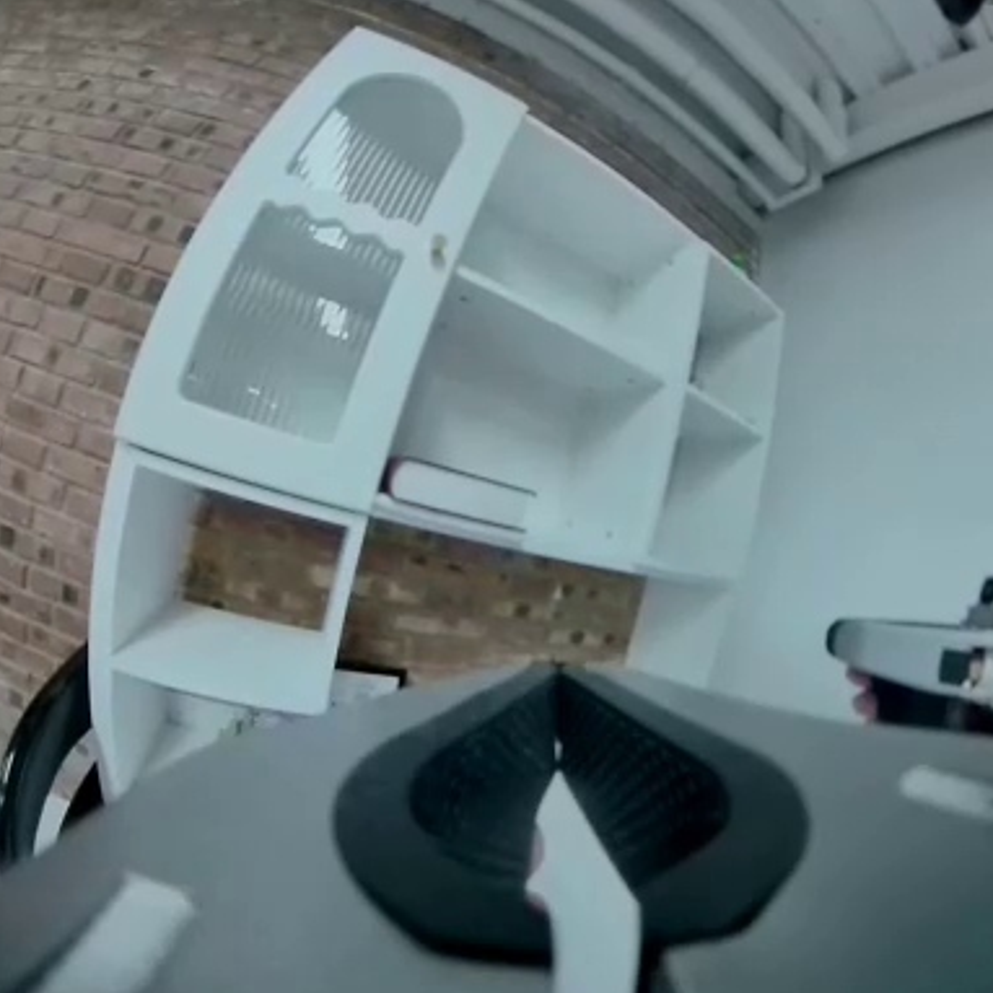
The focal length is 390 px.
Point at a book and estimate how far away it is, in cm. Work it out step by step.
Location: (460, 496)
Edges: (385, 475), (528, 513)
Size in pixels = sqrt((528 - 385)^2 + (513 - 475)^2) = 148 px
Actual size: about 17.7 cm
Distance = focal length * actual size / size in pixels = 390 * 17.7 / 148 = 46.6 cm
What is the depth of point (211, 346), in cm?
32.9
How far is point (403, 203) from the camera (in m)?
0.412
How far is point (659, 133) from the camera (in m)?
1.053
